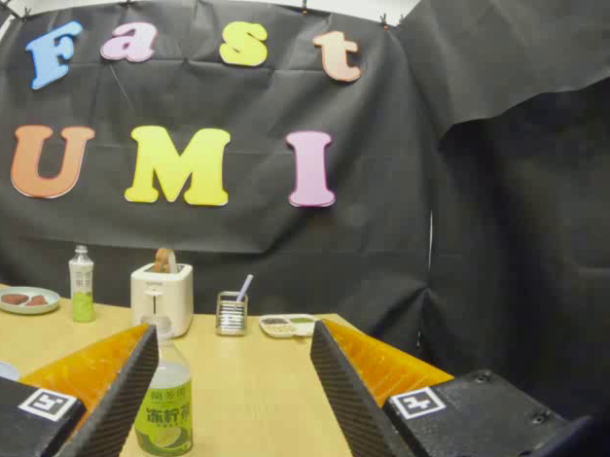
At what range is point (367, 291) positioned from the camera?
1.029 meters

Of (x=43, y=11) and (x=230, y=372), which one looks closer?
(x=230, y=372)

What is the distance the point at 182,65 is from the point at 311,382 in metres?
1.153

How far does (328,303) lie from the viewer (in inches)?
40.13

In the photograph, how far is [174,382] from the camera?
206 mm

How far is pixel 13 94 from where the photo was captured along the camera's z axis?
695 mm

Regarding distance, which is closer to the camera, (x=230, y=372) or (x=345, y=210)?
(x=230, y=372)

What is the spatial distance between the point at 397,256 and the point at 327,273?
0.250m

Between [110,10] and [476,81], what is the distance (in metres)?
1.487

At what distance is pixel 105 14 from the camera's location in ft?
2.697

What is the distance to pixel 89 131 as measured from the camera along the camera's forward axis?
818 mm

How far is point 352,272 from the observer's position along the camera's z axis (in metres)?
1.032

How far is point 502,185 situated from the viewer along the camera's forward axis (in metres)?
0.766

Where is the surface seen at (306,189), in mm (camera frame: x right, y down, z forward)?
(8, -145, 1010)

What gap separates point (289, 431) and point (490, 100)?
3.253 feet

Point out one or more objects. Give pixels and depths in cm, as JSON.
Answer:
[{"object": "white square marker", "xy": [50, 404], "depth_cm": 5.1}]

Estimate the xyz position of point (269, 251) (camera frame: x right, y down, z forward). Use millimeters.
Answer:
(-108, 83, 983)
